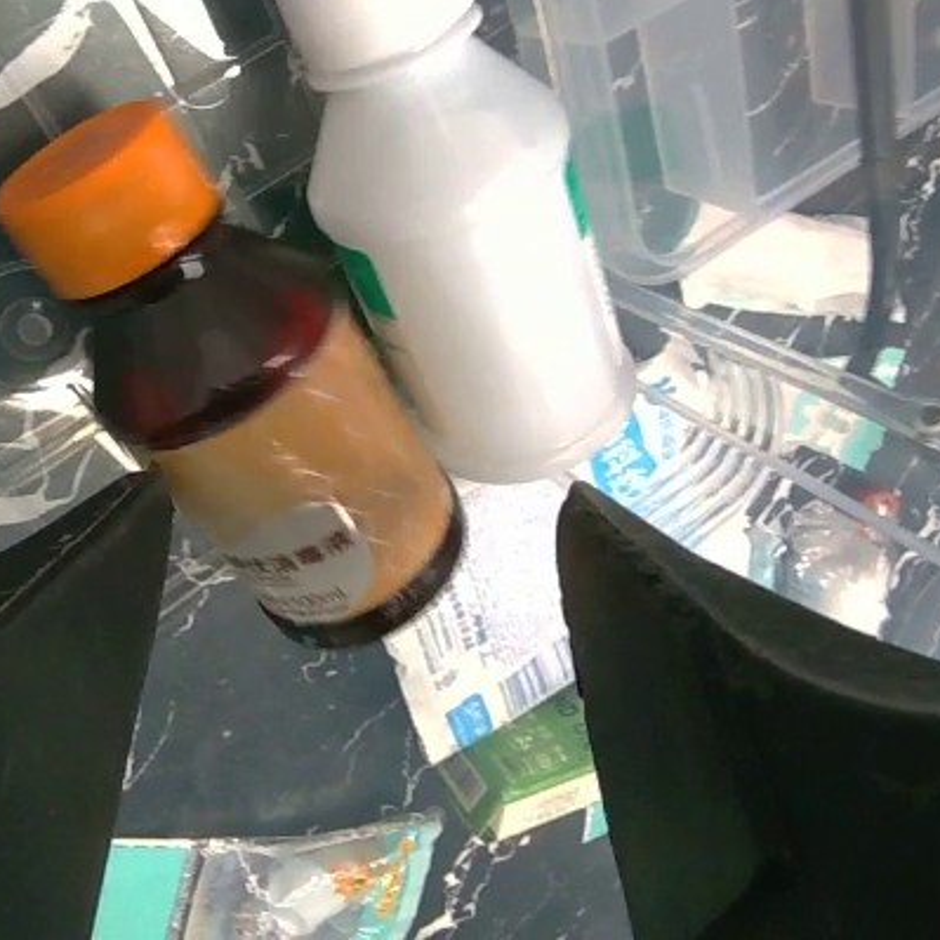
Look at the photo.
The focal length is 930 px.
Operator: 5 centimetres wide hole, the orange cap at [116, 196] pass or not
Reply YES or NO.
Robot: YES.
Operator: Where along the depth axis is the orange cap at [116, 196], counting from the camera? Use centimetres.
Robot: Around 12.6 centimetres.
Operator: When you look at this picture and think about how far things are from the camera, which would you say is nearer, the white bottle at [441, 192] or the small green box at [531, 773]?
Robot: The white bottle.
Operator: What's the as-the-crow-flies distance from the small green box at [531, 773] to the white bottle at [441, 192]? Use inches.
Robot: Around 6.5 inches.
